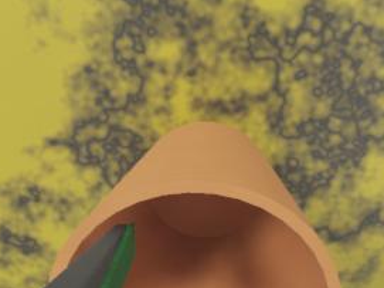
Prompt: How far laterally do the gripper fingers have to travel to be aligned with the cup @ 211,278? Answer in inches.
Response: 0.6 in left

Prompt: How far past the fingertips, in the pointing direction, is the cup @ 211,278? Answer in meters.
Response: 0.043 m

